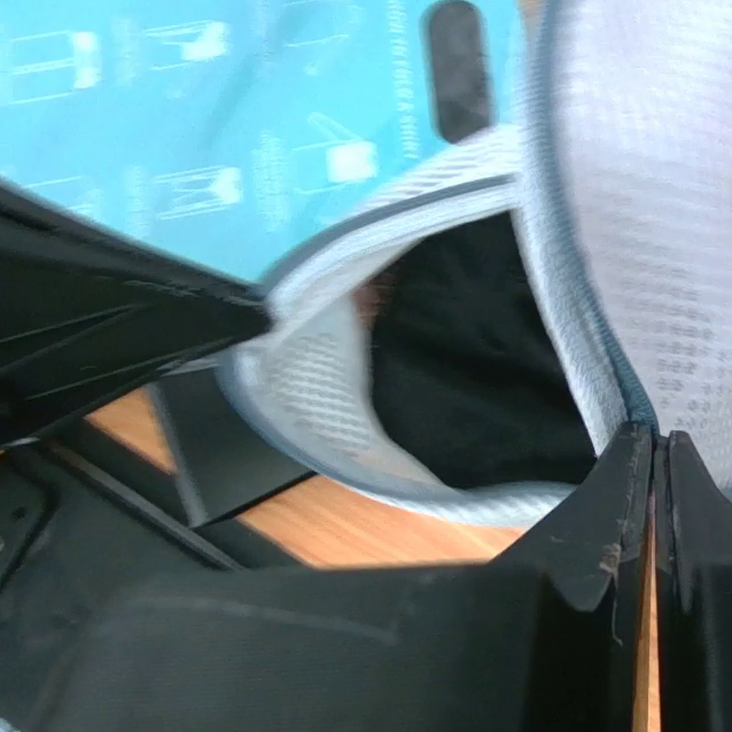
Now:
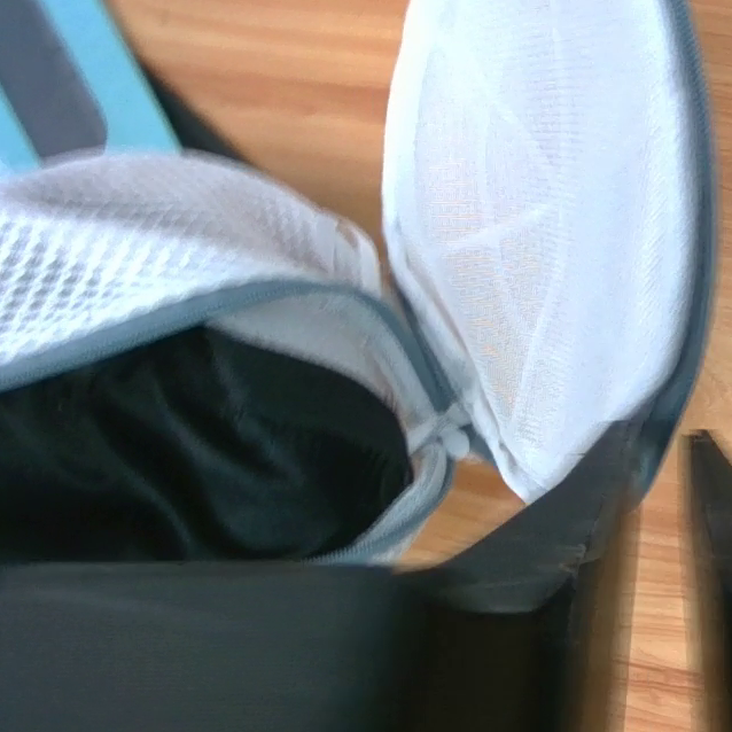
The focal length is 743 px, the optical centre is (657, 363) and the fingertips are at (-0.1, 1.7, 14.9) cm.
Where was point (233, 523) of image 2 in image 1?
[542, 440]
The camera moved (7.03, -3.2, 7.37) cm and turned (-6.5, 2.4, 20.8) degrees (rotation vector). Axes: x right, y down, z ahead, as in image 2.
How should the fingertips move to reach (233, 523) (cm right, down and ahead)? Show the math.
In image 1: (542, 440)
Lens distortion: small
Without the rotation = (542, 440) rotated by (6.5, -2.4, -20.8) degrees = (531, 399)
Shift in x = 531 - 233 = 298 px
Pixels from centre = 531 - 657 = -126 px
Depth = (focal length · move right - pixels from centre · move ahead) / shift = (743 · 7.03 - (-126) · 7.37) / 298 = (5223.29 - (-928.62)) / 298 = 6151.91 / 298 = 20.6 cm
Right of the camera ≈ -11.9 cm
Down from the camera ≈ 4.5 cm
Offset = (right, down, depth) - fingertips = (-11.9, 4.5, 20.6) - (-0.1, 1.7, 14.9) = (-11.8, 2.8, 5.7) cm
Between the fingers? no
